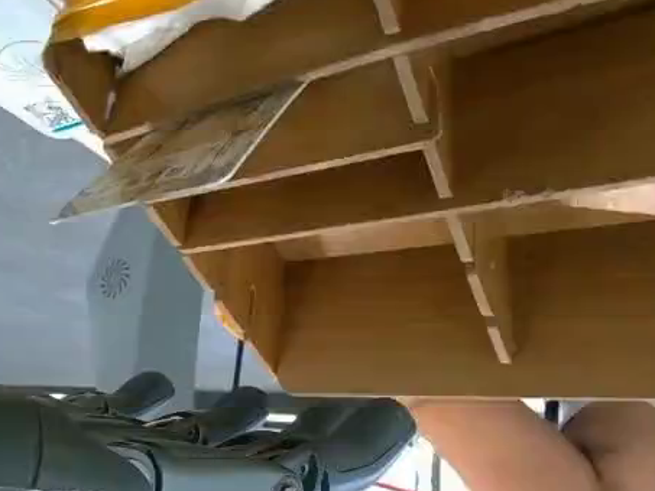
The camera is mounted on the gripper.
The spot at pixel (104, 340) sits 51.3 in from the camera.
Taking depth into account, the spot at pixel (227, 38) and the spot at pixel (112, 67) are 1.8 in apart.
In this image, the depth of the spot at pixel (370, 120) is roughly 7.1 in.
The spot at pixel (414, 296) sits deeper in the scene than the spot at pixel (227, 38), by 3.3 in.
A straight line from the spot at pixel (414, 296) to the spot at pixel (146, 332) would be 44.2 in long.
